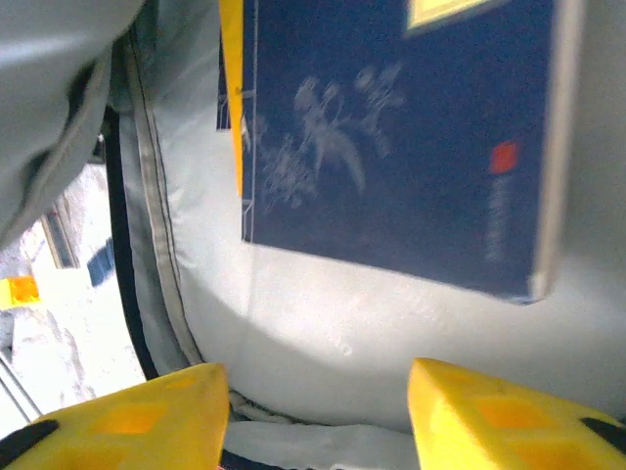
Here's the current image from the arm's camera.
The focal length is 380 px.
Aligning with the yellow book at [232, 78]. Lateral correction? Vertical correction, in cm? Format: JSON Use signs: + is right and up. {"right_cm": -4.1, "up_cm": 6.0}
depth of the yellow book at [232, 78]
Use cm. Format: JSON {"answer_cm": 18.3}
